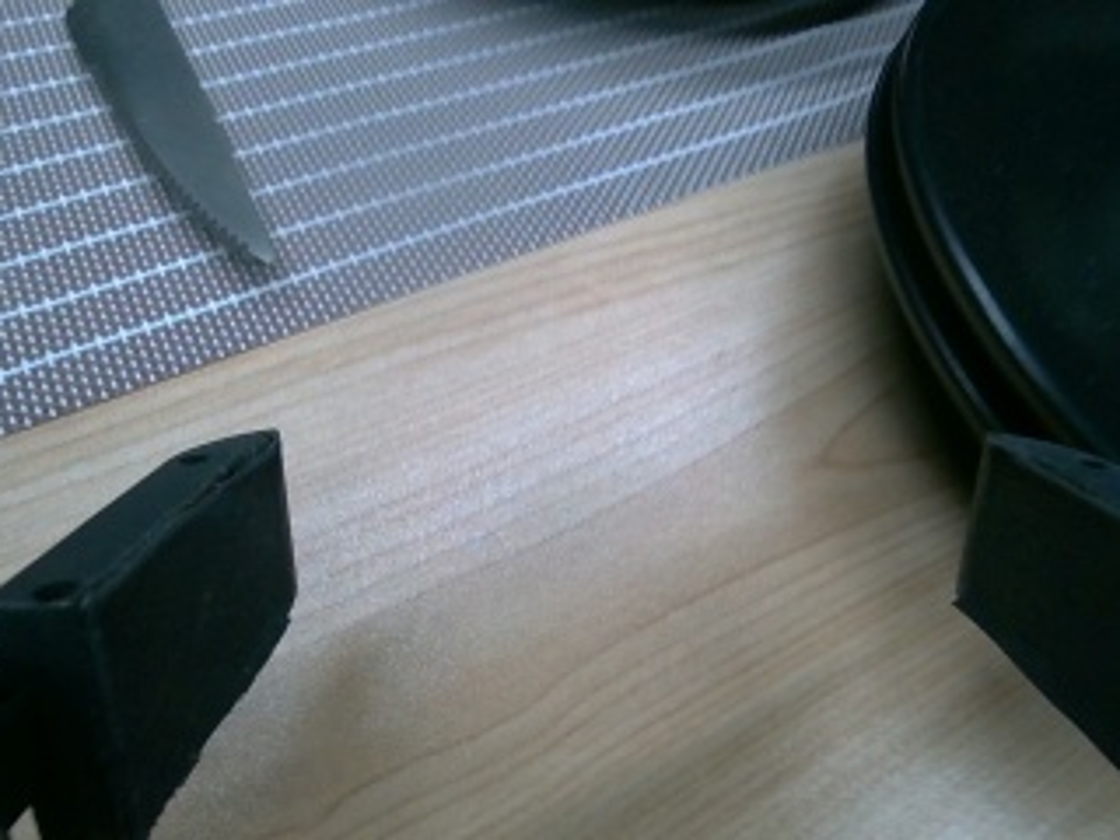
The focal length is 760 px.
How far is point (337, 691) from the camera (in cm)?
10.8
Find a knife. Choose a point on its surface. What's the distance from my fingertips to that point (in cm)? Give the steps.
Where the fingertips would meet: at (620, 472), depth ≈ 11.4 cm
Knife: at (134, 54), depth ≈ 16.6 cm
Ahead = object depth - fingertip depth = 16.6 - 11.4 = 5.2 cm
Right of the fingertips ≈ -10.2 cm
Down from the fingertips ≈ -8.9 cm
Straight-line distance = √(ahead² + right² + down²) = √(5.2² + (-10.2)² + (-8.9)²) = 14.5 cm
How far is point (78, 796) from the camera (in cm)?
6.1
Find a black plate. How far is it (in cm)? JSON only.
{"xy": [1097, 113], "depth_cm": 16.3}
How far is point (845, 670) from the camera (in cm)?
11.7
